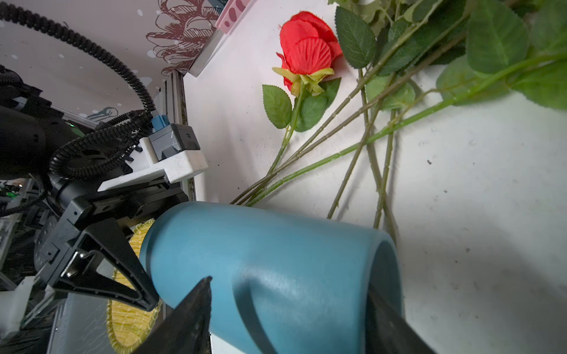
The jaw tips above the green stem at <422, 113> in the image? no
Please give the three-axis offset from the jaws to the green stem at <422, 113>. right: 121 mm; up: 54 mm; forward: 110 mm
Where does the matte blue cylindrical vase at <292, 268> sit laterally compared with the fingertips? right: 5 mm
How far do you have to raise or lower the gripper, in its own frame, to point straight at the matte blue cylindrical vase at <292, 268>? up: 11 mm
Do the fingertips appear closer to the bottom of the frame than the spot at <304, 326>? no
